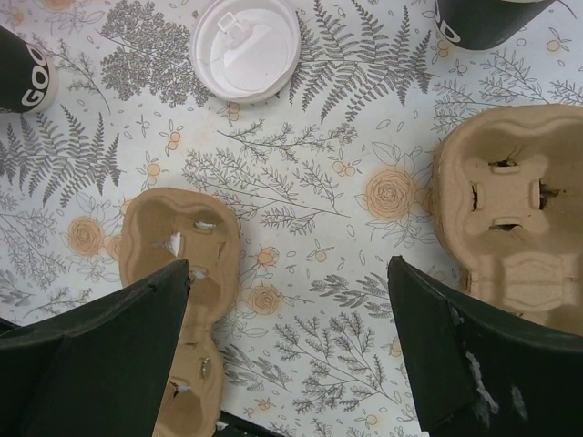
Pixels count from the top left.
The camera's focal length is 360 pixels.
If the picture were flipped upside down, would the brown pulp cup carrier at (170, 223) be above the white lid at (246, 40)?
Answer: yes
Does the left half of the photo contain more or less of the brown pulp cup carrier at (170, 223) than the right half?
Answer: more
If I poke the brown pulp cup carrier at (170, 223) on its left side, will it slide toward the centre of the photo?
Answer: yes
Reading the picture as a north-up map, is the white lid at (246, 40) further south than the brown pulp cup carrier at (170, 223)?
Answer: no
